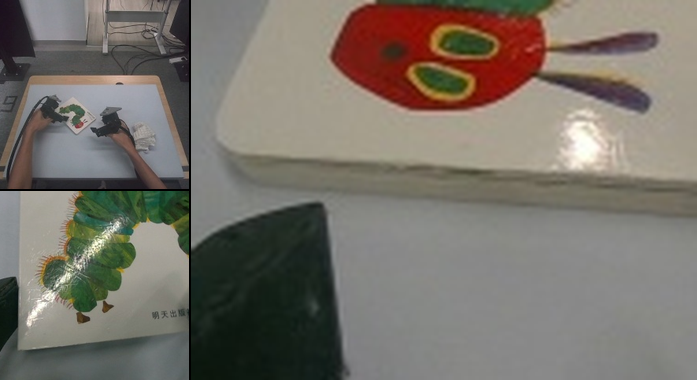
Query: What is the depth value of point (248, 349)?
Result: 7.8 centimeters
Query: Which has the lower depth value, point (632, 204) or point (218, 356)?
Result: point (218, 356)
Query: Point (307, 72): how much farther than point (233, 374)?
Result: 9.4 centimeters
Query: Give me the range from the camera to point (499, 35).
Result: 16.4 centimeters
Query: Can you tell how far point (484, 60) is from the camera?
Result: 16.1 centimeters
Query: how far is it point (307, 72) to point (632, 204)
Result: 7.1 centimeters
Query: How far is point (233, 374) from point (218, 356)?
Result: 0.3 centimeters
